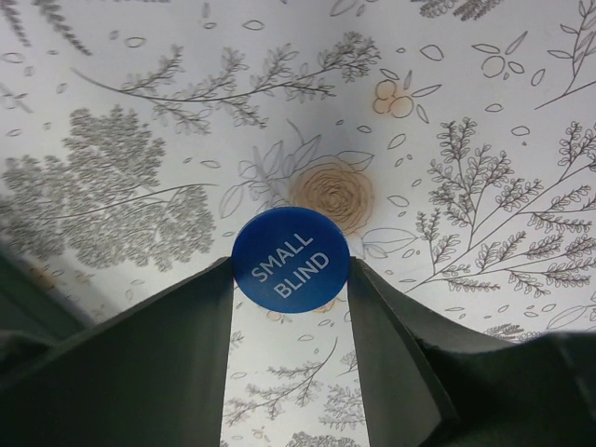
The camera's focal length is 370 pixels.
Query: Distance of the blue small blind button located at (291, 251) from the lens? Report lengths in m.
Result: 0.144 m
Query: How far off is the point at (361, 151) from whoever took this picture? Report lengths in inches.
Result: 6.3 in
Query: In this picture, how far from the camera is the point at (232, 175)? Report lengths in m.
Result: 0.174 m
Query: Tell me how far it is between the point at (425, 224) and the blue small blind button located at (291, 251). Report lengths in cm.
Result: 7.0 cm
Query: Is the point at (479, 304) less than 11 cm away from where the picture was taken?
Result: No
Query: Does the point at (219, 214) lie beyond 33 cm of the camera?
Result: No
